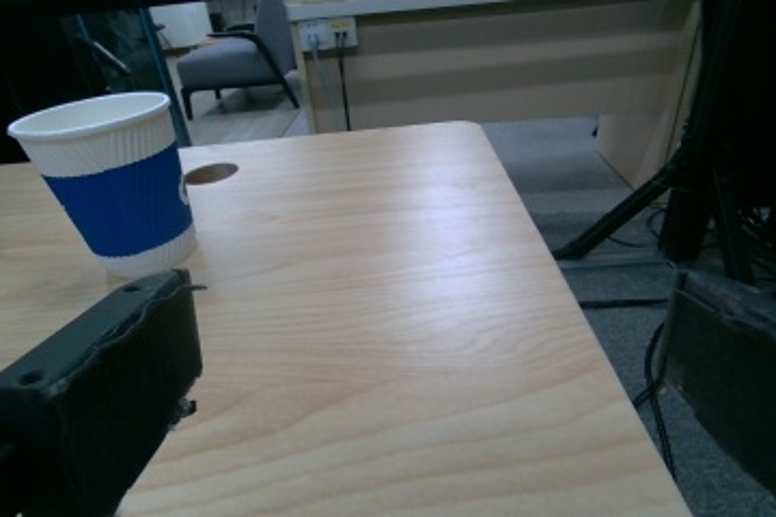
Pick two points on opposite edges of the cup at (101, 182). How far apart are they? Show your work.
Actual size ≈ 10.8 cm
Opposite edges: (87, 100), (118, 274)
Size in pixels = √((118 − 87)² + (274 − 100)²) = 177 px
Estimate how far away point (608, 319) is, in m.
1.134
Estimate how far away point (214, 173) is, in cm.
41.8
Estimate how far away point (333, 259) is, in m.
0.275
